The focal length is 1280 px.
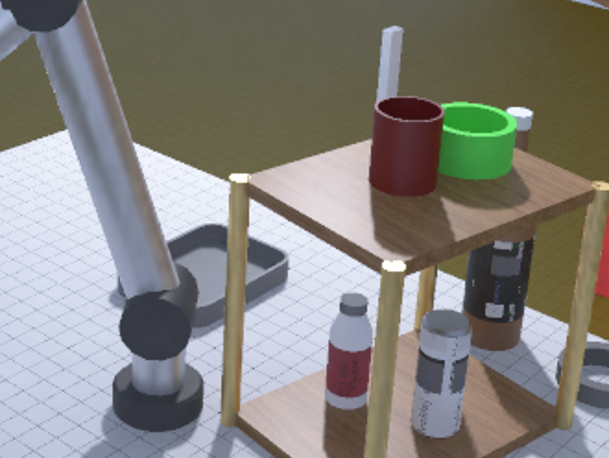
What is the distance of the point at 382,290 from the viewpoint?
114.7 centimetres

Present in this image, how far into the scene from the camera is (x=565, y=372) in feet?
4.653

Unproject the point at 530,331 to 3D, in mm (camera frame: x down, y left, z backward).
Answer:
(129, -285, -1633)

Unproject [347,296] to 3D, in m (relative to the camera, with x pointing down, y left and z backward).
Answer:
(0.073, -0.047, -1.399)

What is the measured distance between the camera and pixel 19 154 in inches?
79.46

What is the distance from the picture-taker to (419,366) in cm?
136.5

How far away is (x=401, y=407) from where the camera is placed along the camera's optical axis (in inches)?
56.67

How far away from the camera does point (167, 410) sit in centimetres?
138.2

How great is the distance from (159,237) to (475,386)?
41.6 cm

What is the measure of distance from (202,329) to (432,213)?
17.68 inches

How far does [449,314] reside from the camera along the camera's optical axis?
4.462ft

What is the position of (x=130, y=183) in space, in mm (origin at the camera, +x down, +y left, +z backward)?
(-46, 177, -1290)

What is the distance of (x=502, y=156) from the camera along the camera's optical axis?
51.93 inches

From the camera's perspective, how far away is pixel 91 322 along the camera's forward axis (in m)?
1.587
